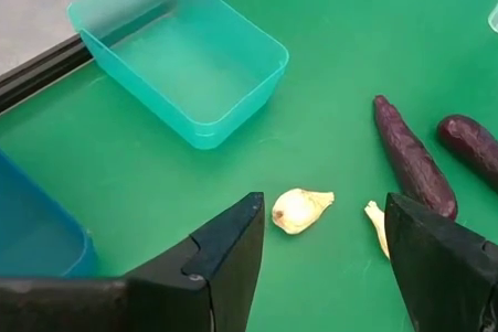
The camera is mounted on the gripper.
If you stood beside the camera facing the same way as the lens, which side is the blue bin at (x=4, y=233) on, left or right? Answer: left
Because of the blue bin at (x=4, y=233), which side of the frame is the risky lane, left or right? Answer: left
